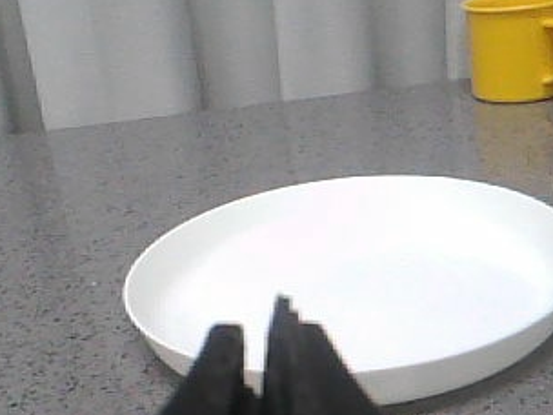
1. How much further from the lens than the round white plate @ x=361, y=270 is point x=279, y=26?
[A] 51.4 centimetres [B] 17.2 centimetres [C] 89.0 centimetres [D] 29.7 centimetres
[D]
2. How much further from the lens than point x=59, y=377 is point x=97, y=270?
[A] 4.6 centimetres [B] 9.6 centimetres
[B]
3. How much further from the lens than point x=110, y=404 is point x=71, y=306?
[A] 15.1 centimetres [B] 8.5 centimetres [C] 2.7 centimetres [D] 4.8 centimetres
[B]
